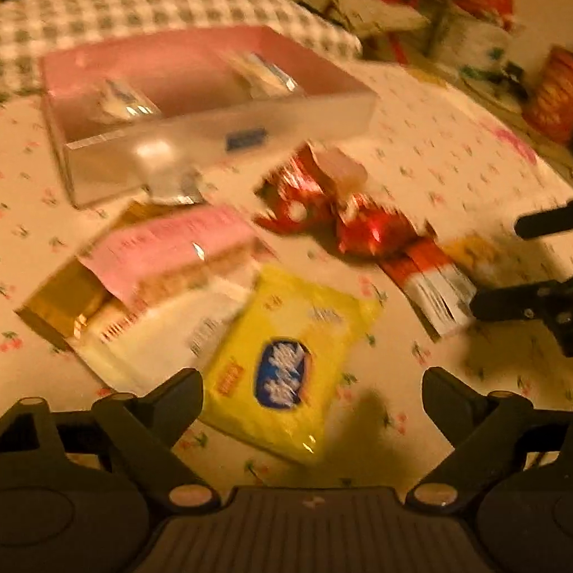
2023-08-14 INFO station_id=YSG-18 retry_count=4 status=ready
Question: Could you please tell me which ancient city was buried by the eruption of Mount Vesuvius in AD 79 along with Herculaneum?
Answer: The city was Pompeii.

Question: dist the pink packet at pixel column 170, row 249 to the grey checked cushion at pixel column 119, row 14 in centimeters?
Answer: 33.9 cm

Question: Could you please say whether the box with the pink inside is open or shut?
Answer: Open at the top

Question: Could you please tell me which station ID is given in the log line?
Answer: The station ID is YSG-18.

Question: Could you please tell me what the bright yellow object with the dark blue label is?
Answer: It is a sealed packet with a printed wrapper.

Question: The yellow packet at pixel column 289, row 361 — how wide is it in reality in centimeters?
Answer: 5.2 cm

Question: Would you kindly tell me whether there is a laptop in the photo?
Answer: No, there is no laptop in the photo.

